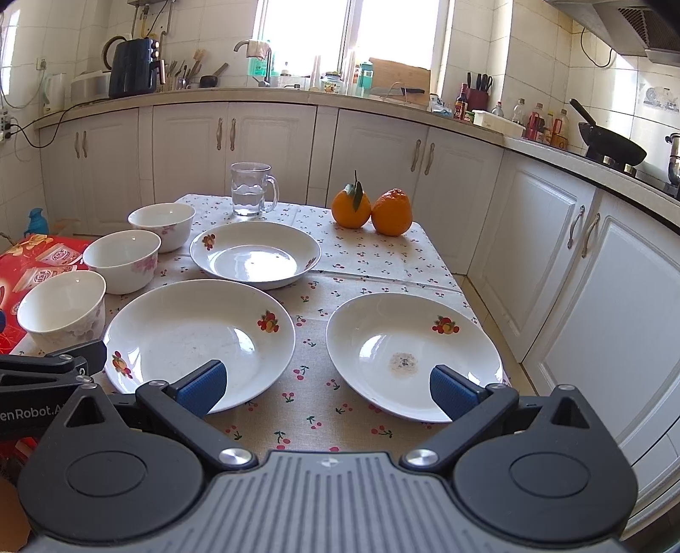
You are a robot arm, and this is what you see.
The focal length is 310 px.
Query: Give the pixel coordinates of a desk. (Use "None" if it's out of view.)
Result: (361, 255)
